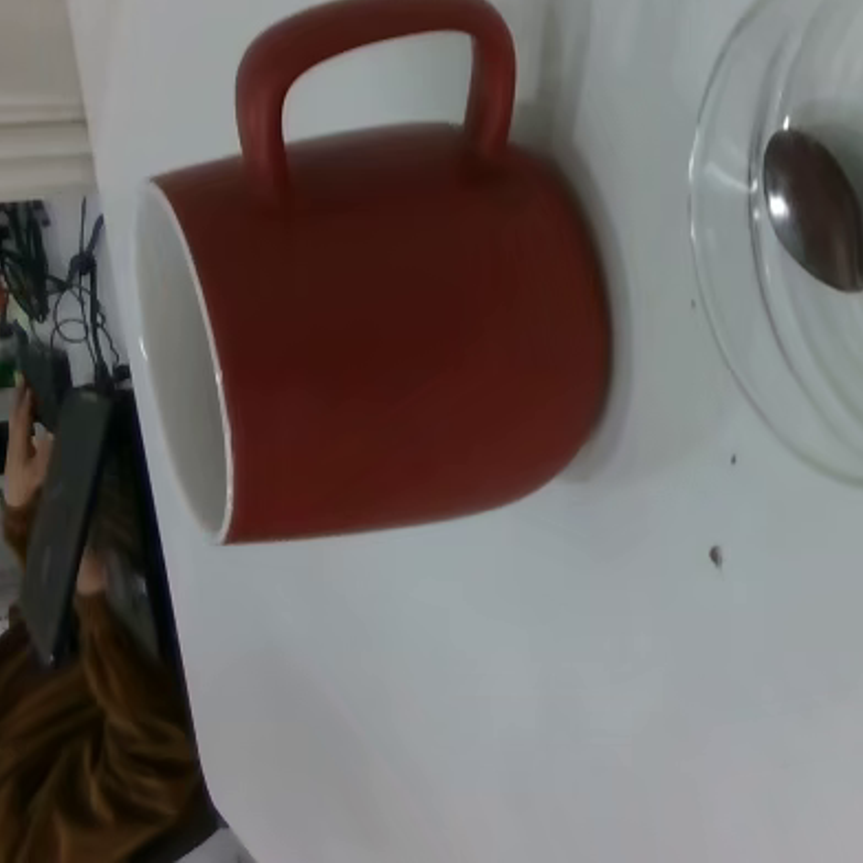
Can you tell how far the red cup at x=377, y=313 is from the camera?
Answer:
26.9 cm
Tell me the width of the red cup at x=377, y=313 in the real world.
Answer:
10.6 cm
